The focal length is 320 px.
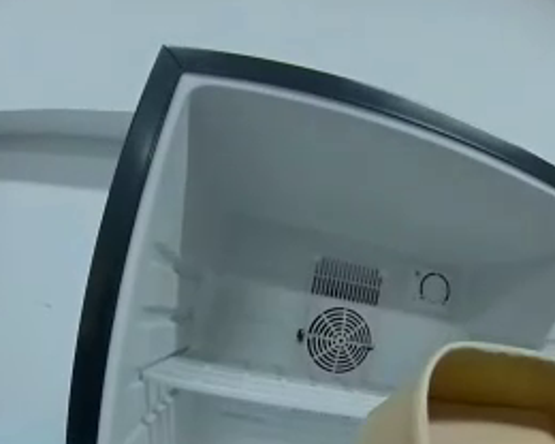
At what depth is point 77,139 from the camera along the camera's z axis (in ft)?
2.930

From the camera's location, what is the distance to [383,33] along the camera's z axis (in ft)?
2.643

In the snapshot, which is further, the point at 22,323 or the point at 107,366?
the point at 22,323

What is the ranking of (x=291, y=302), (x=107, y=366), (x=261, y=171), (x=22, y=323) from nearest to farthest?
(x=107, y=366), (x=261, y=171), (x=291, y=302), (x=22, y=323)

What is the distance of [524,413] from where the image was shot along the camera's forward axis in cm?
12.7

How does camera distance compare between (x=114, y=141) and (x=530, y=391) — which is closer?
(x=530, y=391)

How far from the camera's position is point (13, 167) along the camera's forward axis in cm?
86.5

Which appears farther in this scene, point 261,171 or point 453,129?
point 261,171

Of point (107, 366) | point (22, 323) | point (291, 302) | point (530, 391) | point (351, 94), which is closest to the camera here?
point (530, 391)

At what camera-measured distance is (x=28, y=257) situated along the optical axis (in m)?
0.791

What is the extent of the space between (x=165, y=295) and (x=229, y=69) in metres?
0.163

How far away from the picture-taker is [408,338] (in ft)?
1.240

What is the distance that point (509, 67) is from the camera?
2.693ft

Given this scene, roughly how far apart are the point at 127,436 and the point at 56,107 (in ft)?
2.828

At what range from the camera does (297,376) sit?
13.82 inches

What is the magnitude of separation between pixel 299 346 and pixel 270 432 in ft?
0.375

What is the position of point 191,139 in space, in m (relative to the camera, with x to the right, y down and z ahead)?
(-0.060, -0.059, 0.232)

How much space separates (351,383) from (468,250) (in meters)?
0.215

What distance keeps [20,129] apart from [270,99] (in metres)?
1.013

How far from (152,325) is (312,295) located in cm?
22.2

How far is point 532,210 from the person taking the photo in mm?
242

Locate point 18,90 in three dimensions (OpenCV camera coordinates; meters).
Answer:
(-0.691, -0.404, 0.769)

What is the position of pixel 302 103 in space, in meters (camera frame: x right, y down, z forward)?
(0.016, -0.078, 0.215)
